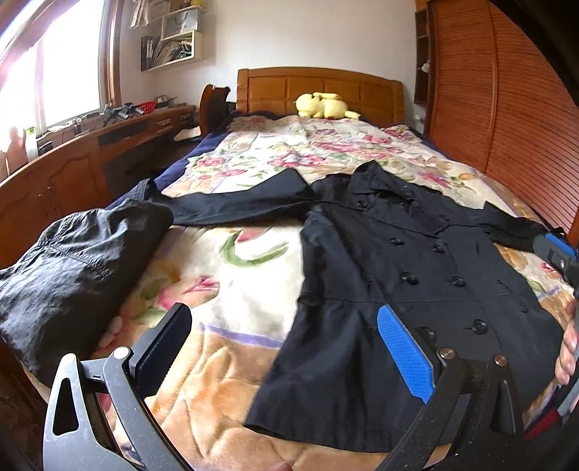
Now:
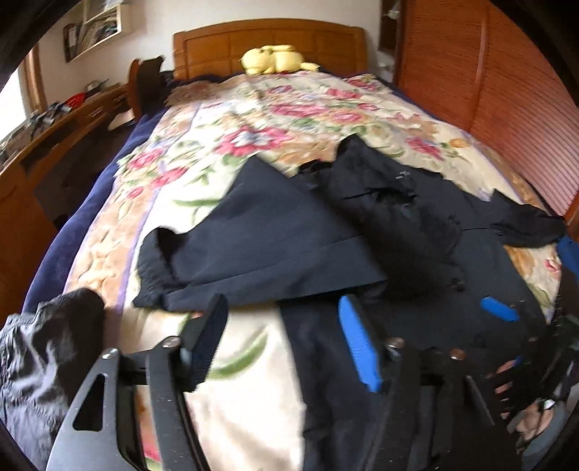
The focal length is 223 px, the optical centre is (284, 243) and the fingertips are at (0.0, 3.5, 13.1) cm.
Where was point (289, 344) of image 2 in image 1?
[302, 250]
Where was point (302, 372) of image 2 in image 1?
[306, 262]
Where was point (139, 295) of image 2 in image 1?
[202, 219]
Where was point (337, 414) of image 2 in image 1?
[328, 295]
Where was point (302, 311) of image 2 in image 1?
[314, 230]
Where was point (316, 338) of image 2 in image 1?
[321, 242]
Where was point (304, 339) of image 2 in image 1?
[312, 241]
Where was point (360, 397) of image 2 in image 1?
[346, 283]
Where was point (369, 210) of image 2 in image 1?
[372, 202]
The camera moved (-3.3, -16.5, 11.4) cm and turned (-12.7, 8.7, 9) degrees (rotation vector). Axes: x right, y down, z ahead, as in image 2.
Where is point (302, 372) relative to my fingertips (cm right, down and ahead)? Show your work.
In image 1: (306, 262)
Lens distortion: too large to triangulate
Depth by eye ≈ 18.0 cm
Right of the camera ≈ 1.6 cm
Down from the camera ≈ 11.8 cm
From the fingertips = (right, down, depth) - fingertips = (1.6, 11.8, 18.0) - (0.0, 3.5, 13.1) = (1.6, 8.3, 4.9) cm
Would closing now pinch that exact spot? no
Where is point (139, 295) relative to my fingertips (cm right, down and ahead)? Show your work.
In image 1: (202, 219)
Lens distortion: too large to triangulate
Depth by eye ≈ 24.0 cm
Right of the camera ≈ -19.0 cm
Down from the camera ≈ 6.7 cm
From the fingertips = (right, down, depth) - fingertips = (-19.0, 6.7, 24.0) - (0.0, 3.5, 13.1) = (-19.0, 3.2, 10.9) cm
Would closing now pinch that exact spot? no
